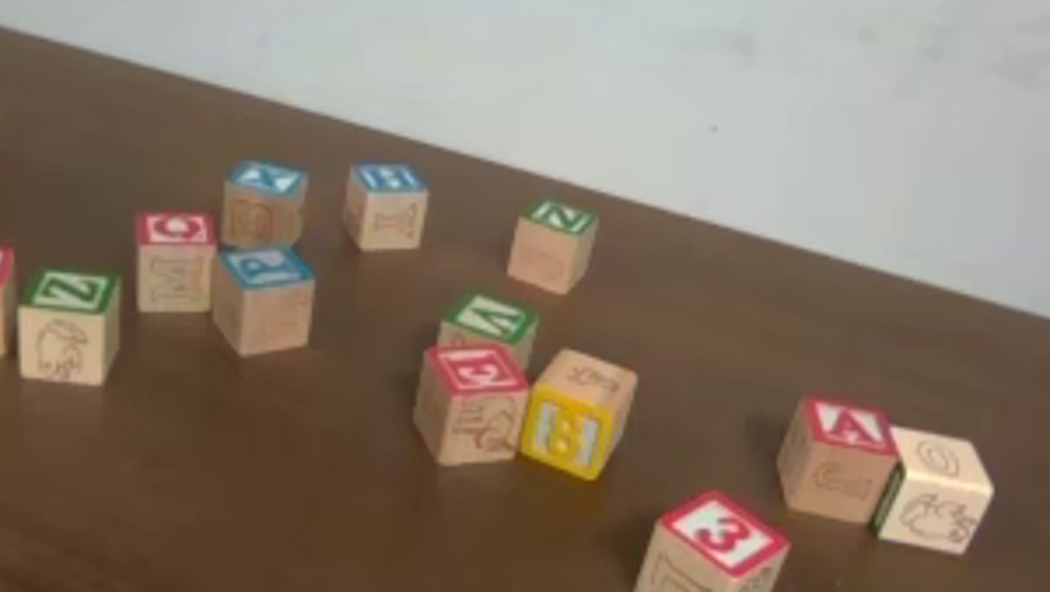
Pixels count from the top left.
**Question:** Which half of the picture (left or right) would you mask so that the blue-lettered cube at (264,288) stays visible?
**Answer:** Right.

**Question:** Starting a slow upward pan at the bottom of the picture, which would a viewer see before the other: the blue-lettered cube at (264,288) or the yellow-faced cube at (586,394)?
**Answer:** The yellow-faced cube.

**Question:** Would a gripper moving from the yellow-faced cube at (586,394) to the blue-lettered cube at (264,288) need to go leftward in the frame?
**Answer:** Yes.

